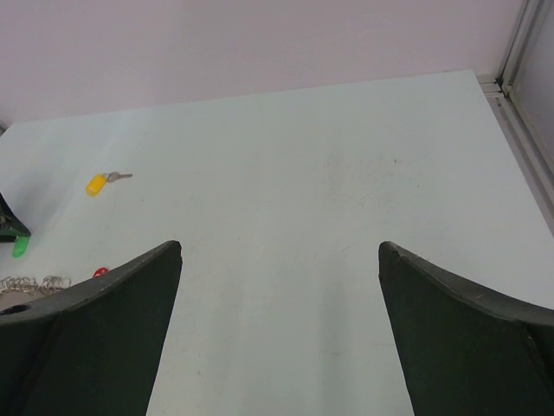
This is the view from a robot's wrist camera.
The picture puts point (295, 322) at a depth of 41.0 cm.
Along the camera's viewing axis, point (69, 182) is 66.5 cm out.
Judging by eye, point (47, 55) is 70.1 cm from the camera.
